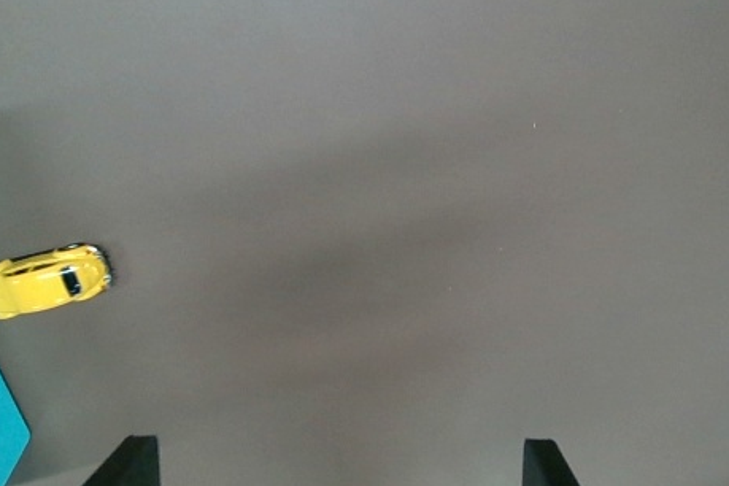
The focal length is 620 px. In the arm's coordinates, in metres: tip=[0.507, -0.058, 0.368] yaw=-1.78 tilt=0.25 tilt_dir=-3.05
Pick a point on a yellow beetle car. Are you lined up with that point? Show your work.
Yellow beetle car: at (48, 280)
Going straight down, the gripper lands at: (335, 149)
Gap right in the image ≈ -0.234 m
Gap up in the image ≈ -0.090 m
Image right, in the arm's axes = (cos(yaw), sin(yaw)) = (cos(-1.78), sin(-1.78)) = (-0.208, -0.978)
Image up, in the arm's axes = (-sin(yaw), cos(yaw)) = (0.978, -0.208)
Move = gap right × image right + gap up × image up = -0.234 × (-0.208, -0.978) + (-0.090) × (0.978, -0.208) = (-0.039, 0.248) m
Target = tip + move = (0.507, -0.058) + (-0.039, 0.248) = (0.468, 0.190) m
Length of the move = √((-0.039)² + 0.248²) = 0.251 m
Lined up (within 0.02 m)? 0.251 ≥ 0.02, so no
